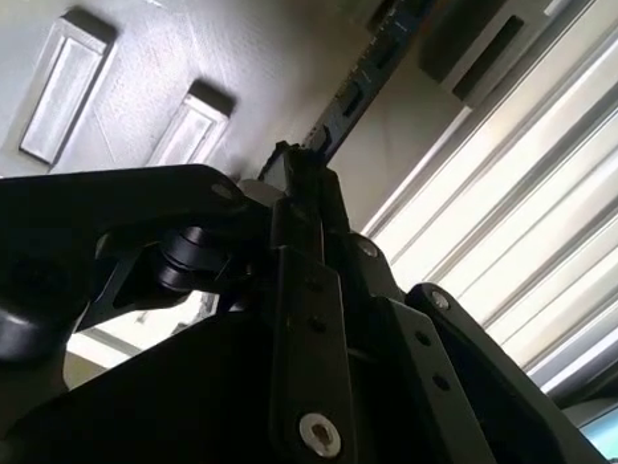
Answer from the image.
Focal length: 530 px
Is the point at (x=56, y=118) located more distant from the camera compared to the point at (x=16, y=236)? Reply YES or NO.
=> YES.
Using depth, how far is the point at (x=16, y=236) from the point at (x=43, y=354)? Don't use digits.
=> Two centimetres.
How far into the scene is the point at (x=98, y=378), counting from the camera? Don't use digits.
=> Seven centimetres.
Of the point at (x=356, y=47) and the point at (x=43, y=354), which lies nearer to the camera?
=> The point at (x=43, y=354).
